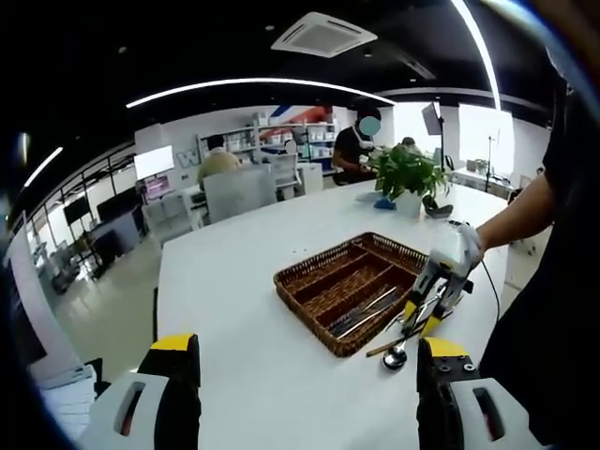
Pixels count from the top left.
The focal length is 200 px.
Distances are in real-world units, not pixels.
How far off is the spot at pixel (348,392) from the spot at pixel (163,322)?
46.9 cm

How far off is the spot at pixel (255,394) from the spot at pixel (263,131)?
492.3 cm

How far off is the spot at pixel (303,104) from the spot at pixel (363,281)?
531.2 cm

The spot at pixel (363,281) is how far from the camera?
48.0 cm

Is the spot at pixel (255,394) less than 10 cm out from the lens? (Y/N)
N

